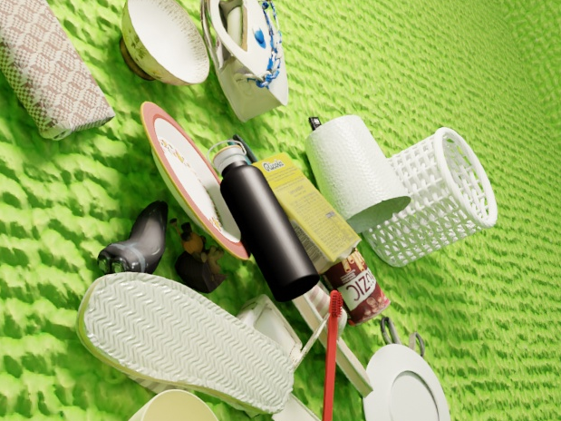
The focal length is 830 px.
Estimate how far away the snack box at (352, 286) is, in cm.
124.3
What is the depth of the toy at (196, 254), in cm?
97.8
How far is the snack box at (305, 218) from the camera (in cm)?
115.8
